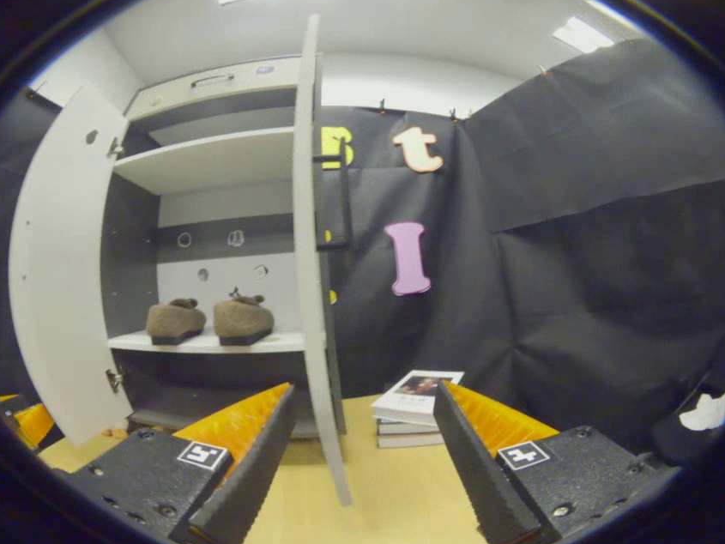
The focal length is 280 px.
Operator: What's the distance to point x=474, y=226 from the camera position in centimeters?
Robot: 102.5 cm
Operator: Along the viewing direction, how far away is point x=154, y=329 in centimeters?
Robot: 37.0 cm
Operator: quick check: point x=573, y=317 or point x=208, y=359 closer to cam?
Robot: Point x=208, y=359
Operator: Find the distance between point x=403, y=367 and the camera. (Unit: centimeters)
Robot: 96.9 cm
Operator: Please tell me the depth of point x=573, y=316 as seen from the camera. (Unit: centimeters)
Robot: 79.8 cm
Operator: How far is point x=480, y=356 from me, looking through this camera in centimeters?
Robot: 100.9 cm
